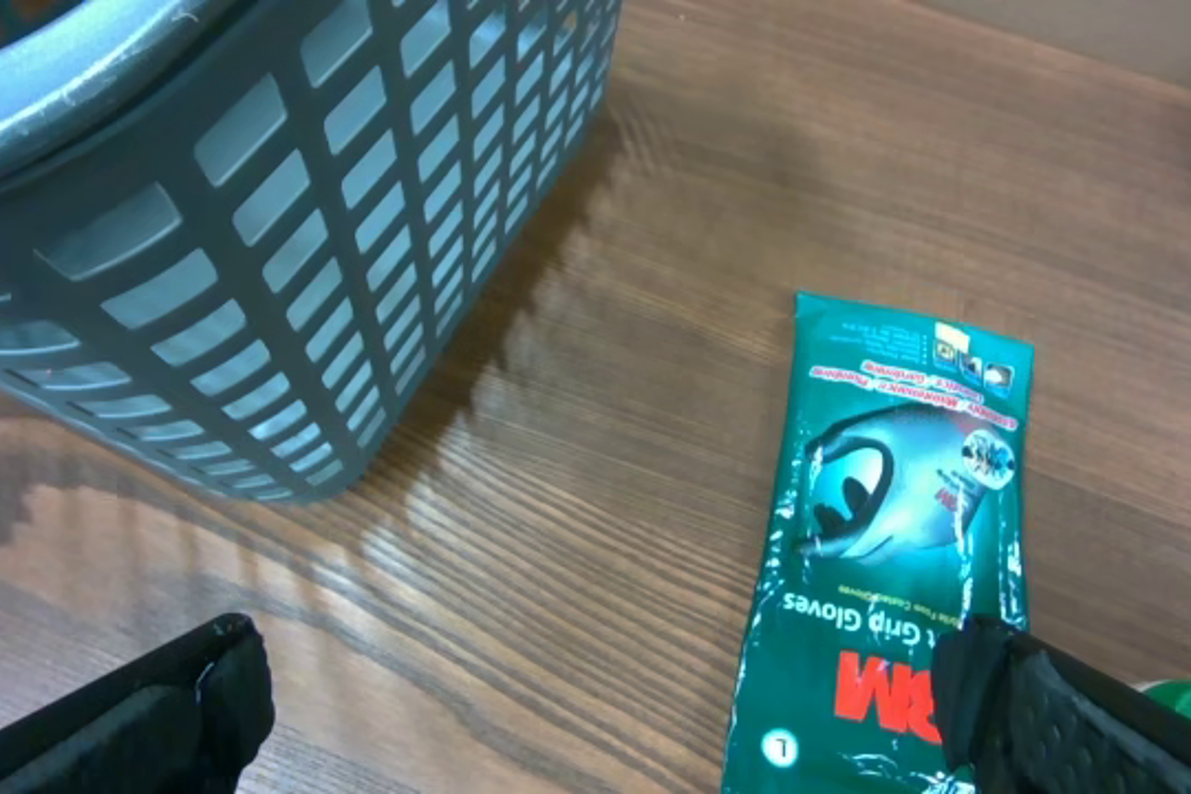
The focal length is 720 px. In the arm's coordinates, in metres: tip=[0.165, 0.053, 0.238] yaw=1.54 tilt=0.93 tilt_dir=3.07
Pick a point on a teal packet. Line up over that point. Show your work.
Teal packet: pixel (892, 550)
Spot straight below the gripper: (573, 731)
Gap right in the picture ≈ 0.156 m
Gap up in the picture ≈ 0.083 m
Picture right, in the arm's axes = (cos(yaw), sin(yaw)) = (cos(1.54), sin(1.54)) = (0.031, 1.000)
Picture up, in the arm's axes = (-sin(yaw), cos(yaw)) = (-1.000, 0.031)
Move = gap right × picture right + gap up × picture up = 0.156 × (0.031, 1.000) + 0.083 × (-1.000, 0.031) = (-0.078, 0.159) m
New position = tip + move = (0.165, 0.053) + (-0.078, 0.159) = (0.087, 0.212) m
Length of the move = √((-0.078)² + 0.159²) = 0.177 m
Lined up before the move (within 0.02 m)? 0.177 ≥ 0.02, so no
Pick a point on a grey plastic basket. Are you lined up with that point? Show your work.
Grey plastic basket: pixel (206, 241)
Spot straight below the gripper: (573, 731)
Gap right in the picture ≈ -0.092 m
Gap up in the picture ≈ 0.094 m
Picture right, in the arm's axes = (cos(yaw), sin(yaw)) = (cos(1.54), sin(1.54)) = (0.031, 1.000)
Picture up, in the arm's axes = (-sin(yaw), cos(yaw)) = (-1.000, 0.031)
Move = gap right × picture right + gap up × picture up = -0.092 × (0.031, 1.000) + 0.094 × (-1.000, 0.031) = (-0.097, -0.089) m
New position = tip + move = (0.165, 0.053) + (-0.097, -0.089) = (0.068, -0.036) m
Length of the move = √((-0.097)² + (-0.089)²) = 0.132 m
Lined up (within 0.02 m)? 0.132 ≥ 0.02, so no
